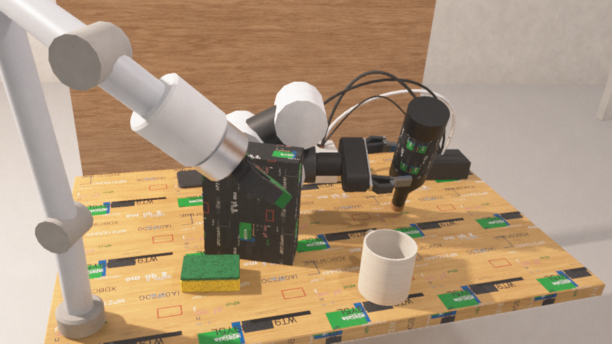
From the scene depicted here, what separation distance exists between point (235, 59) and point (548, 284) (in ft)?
3.015

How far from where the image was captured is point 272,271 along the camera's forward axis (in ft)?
3.135

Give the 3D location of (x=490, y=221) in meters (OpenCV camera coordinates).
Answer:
(0.404, 0.108, 1.155)

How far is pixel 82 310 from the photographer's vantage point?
0.783 meters

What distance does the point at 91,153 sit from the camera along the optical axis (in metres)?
1.412

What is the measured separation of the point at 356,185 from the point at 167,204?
1.378 ft

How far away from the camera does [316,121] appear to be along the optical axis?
94.7cm

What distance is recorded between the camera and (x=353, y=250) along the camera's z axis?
1.030 metres

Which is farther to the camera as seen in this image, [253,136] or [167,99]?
[253,136]

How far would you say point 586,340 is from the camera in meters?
1.694

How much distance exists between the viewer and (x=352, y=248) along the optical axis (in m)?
1.036

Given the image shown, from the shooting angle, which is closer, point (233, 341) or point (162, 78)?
point (162, 78)

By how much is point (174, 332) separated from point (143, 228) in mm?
301

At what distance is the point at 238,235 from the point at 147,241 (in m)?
0.189

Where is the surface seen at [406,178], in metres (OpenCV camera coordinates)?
(0.195, 0.013, 1.020)

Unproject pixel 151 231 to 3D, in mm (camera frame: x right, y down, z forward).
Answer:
(-305, 118, 1044)

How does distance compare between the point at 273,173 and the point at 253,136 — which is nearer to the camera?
the point at 273,173

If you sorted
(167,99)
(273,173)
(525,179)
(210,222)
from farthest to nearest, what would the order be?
1. (525,179)
2. (210,222)
3. (273,173)
4. (167,99)

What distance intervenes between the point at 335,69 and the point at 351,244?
62.6 centimetres

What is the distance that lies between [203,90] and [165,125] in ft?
3.046

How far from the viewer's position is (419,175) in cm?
102.5

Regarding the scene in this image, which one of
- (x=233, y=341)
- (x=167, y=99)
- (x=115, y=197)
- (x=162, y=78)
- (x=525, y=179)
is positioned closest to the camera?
(x=167, y=99)

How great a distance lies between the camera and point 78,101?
4.395ft
